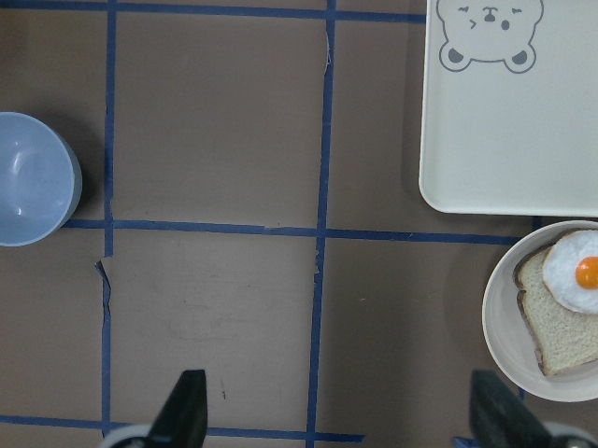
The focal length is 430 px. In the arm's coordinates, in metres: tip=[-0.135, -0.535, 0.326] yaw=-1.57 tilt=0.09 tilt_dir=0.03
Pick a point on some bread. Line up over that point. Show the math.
Bread: pixel (563, 333)
Spot straight below the gripper: (315, 269)
Offset right in the picture ~ 0.270 m
Offset up in the picture ~ -0.073 m
Picture right, in the arm's axes = (cos(yaw), sin(yaw)) = (cos(-1.57), sin(-1.57)) = (0.001, -1.000)
Picture up, in the arm's axes = (-sin(yaw), cos(yaw)) = (1.000, 0.001)
Move = offset right * picture right + offset up * picture up = 0.270 * (0.001, -1.000) + (-0.073) * (1.000, 0.001) = (-0.073, -0.270) m
Goal = tip + move = (-0.135, -0.535) + (-0.073, -0.270) = (-0.208, -0.805) m
Length of the move = sqrt((-0.073)**2 + (-0.270)**2) = 0.280 m
Lined up already (within 0.02 m)? 0.280 >= 0.02, so no
